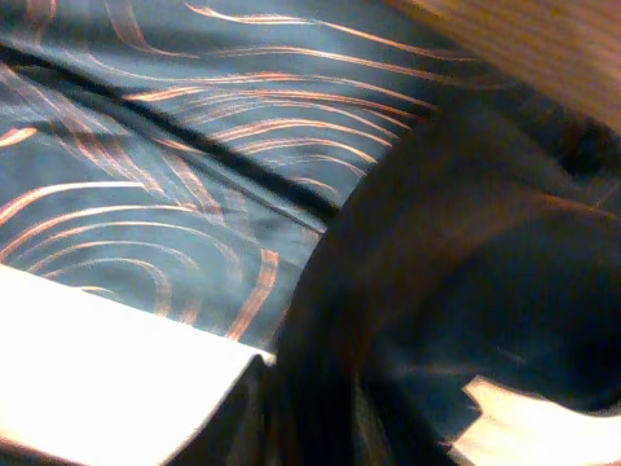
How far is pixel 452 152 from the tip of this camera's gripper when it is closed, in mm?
94

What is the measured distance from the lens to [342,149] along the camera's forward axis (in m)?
0.163

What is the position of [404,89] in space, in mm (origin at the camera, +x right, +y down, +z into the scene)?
(34, -51, 151)

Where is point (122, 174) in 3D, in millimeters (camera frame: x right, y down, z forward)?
(-78, -24, 173)

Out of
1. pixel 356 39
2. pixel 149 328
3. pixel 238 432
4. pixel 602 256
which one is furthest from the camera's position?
pixel 149 328

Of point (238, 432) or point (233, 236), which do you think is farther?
point (233, 236)

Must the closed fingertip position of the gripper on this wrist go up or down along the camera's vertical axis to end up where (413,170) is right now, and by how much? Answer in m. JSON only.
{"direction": "up", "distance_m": 0.056}

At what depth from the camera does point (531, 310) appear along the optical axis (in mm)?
172

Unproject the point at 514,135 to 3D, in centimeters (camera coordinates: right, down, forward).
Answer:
(7.4, -3.5, 15.2)

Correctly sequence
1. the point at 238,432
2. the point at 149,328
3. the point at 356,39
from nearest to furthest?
the point at 238,432
the point at 356,39
the point at 149,328

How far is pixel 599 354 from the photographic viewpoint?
7.45 inches

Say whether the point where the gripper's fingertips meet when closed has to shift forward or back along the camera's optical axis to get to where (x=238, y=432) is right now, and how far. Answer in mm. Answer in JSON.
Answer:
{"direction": "back", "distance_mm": 27}

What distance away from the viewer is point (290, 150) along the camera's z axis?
0.164 metres

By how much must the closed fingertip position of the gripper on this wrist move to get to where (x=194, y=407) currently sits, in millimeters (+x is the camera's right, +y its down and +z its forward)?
(-65, 65, 144)

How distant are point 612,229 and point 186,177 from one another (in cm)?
17.0

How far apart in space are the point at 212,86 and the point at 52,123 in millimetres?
68

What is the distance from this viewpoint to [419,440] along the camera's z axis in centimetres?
6.1

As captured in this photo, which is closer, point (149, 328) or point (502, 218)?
point (502, 218)

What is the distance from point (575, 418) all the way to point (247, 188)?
0.211m

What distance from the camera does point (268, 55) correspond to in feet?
0.486

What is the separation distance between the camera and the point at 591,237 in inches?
6.24

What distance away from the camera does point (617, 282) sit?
17.4cm

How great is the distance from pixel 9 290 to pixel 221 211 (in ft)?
0.399

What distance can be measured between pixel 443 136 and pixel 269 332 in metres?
0.123

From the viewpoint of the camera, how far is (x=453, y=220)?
0.465 feet

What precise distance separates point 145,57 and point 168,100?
0.016 meters
